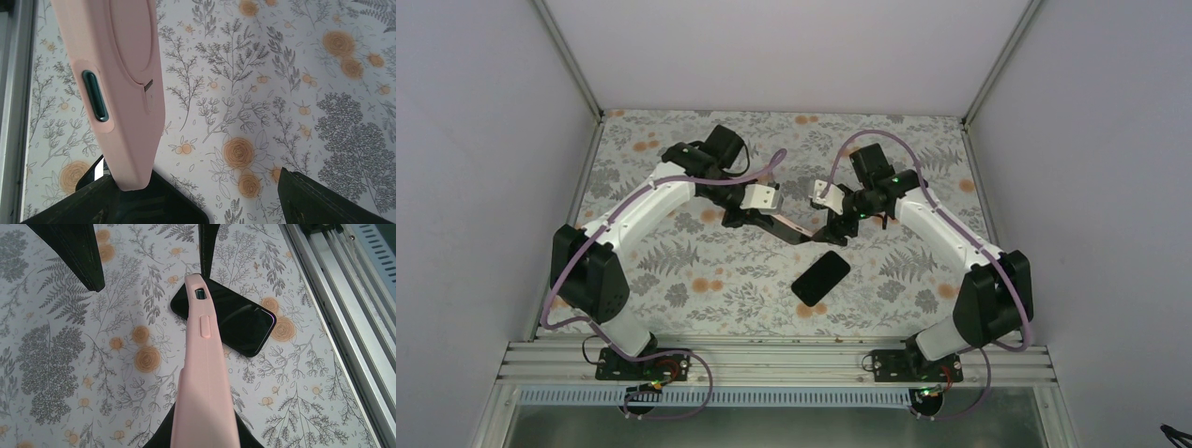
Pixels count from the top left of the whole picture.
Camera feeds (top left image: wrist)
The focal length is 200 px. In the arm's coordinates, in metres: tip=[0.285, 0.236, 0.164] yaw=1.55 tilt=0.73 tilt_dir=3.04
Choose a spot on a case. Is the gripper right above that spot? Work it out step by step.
Case: at (117, 69)
Spot straight below the gripper: (195, 177)
Gap right in the picture ~ -0.033 m
Gap up in the picture ~ 0.041 m
Picture right, in the arm's axes = (cos(yaw), sin(yaw)) = (cos(1.55), sin(1.55)) = (0.021, 1.000)
Picture up, in the arm's axes = (-sin(yaw), cos(yaw)) = (-1.000, 0.021)
Move = gap right * picture right + gap up * picture up = -0.033 * (0.021, 1.000) + 0.041 * (-1.000, 0.021) = (-0.042, -0.032) m
New position = tip + move = (0.285, 0.236) + (-0.042, -0.032) = (0.243, 0.204) m
Distance to move = sqrt((-0.042)**2 + (-0.032)**2) = 0.053 m
Lined up (within 0.02 m)? 0.053 >= 0.02, so no
